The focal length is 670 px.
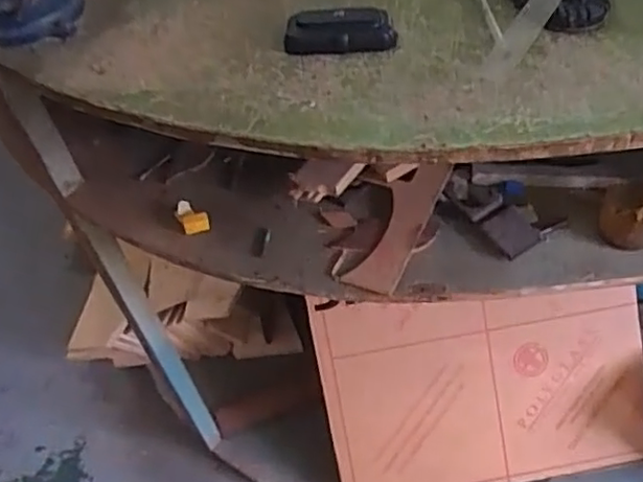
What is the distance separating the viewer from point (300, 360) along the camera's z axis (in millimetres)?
1585

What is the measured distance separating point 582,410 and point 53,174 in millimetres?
1043

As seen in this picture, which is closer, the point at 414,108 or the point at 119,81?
the point at 414,108

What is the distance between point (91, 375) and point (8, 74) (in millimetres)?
1080

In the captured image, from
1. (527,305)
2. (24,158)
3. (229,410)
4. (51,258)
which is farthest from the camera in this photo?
(51,258)

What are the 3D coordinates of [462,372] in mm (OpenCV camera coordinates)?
(277, 257, 1296)

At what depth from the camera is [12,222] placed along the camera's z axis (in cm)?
206.3

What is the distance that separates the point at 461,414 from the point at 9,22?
3.325ft

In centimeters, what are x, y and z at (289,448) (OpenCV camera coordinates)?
(-6.4, 43.3, 143.4)

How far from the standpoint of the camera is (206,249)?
0.808m

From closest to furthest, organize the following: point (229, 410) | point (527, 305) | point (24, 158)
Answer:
1. point (24, 158)
2. point (527, 305)
3. point (229, 410)

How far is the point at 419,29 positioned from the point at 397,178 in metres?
0.202

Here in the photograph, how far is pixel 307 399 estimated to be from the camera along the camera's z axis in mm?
1501

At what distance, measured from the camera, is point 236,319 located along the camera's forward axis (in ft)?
5.170

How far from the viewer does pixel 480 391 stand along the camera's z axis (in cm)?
130.1

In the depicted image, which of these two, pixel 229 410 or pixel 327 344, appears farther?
pixel 229 410

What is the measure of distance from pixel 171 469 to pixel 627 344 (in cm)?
98.7

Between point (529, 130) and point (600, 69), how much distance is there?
12.1 centimetres

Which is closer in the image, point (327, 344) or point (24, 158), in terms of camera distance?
point (24, 158)

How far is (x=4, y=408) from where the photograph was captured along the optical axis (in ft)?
5.357

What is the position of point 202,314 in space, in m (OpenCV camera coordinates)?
(-0.252, 0.156, 1.484)

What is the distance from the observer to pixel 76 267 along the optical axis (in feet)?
6.408

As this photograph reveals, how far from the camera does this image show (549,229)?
763 mm
